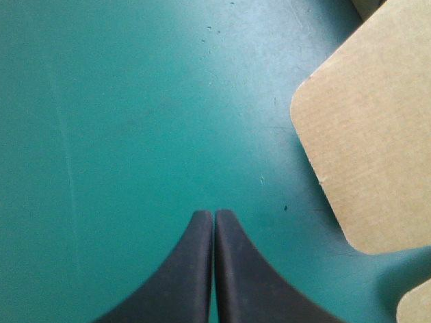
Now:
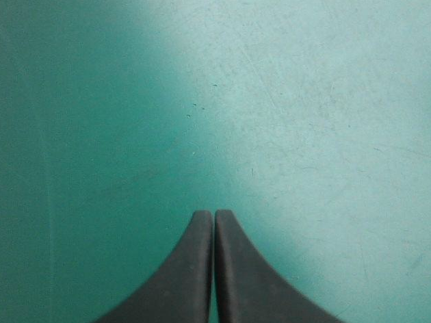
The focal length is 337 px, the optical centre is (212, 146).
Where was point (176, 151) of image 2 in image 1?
[192, 82]
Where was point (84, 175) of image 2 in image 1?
[97, 110]
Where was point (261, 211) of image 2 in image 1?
[285, 143]
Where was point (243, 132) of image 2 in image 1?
[265, 57]
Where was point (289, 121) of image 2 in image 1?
[318, 42]
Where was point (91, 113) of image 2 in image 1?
[98, 43]
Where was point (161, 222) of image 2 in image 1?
[179, 157]
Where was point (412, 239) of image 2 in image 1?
out of view
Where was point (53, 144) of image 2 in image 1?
[62, 78]
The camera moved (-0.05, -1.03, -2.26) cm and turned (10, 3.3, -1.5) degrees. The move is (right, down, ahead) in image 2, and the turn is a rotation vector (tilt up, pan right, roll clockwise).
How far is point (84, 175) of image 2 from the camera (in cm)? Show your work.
In image 1: (97, 110)
Lens distortion: small
With the camera's turn undone = (97, 110) rotated by (-10, -3.3, 1.5) degrees = (76, 166)
Disparity in y = 166 - 175 = -9 px, too small to triangulate
Depth ≈ 35.8 cm
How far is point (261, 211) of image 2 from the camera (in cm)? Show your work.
In image 1: (285, 143)
Lens distortion: small
With the camera's turn undone = (285, 143) rotated by (-10, -3.3, 1.5) degrees = (265, 204)
Disparity in y = 204 - 211 = -7 px, too small to triangulate
Depth ≈ 31.1 cm
